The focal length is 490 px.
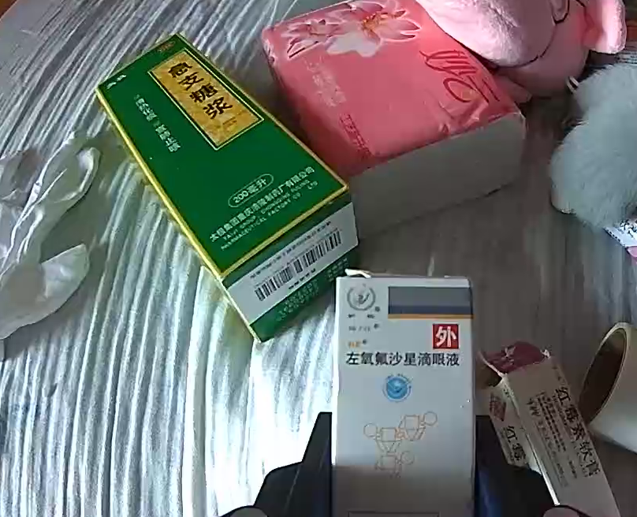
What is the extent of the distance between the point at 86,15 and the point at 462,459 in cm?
46.2

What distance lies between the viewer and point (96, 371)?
0.214 metres

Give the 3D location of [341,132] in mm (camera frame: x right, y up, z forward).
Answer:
(8, 50, 189)

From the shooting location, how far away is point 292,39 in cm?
22.3

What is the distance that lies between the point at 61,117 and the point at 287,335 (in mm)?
244

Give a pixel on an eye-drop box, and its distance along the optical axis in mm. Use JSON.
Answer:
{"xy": [402, 402], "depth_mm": 97}

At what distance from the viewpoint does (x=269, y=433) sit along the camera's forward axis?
0.186m

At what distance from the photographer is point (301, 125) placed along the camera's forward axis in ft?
0.658

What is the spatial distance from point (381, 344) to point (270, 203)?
3.22 inches

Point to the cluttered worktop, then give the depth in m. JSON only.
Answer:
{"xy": [84, 442], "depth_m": 0.199}

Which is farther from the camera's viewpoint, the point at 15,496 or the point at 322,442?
the point at 15,496

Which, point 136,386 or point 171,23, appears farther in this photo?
point 171,23

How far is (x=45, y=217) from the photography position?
246mm

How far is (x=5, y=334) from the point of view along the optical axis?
22.2 centimetres

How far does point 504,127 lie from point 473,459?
0.141 metres

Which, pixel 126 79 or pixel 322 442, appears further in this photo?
pixel 126 79

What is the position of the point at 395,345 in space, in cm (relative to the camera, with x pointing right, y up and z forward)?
(1.6, -1.8, 10.1)

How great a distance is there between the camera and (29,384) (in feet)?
0.714

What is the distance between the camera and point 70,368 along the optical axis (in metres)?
0.217
